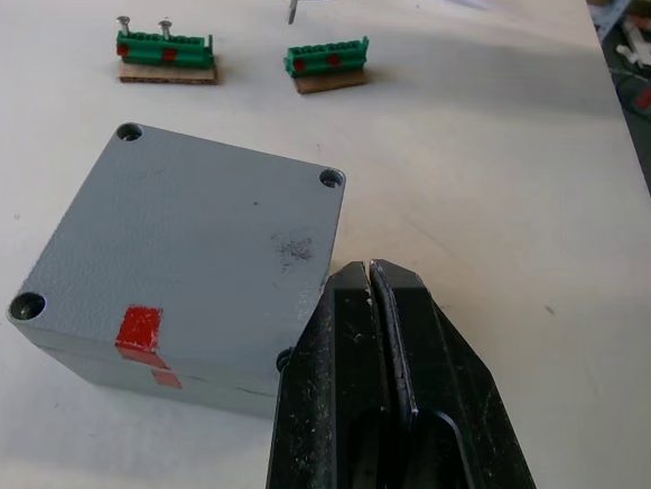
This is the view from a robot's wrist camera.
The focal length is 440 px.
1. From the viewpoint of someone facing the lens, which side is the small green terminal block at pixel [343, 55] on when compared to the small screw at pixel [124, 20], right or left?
Left.
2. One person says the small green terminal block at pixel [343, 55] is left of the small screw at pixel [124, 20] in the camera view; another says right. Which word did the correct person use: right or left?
Right.
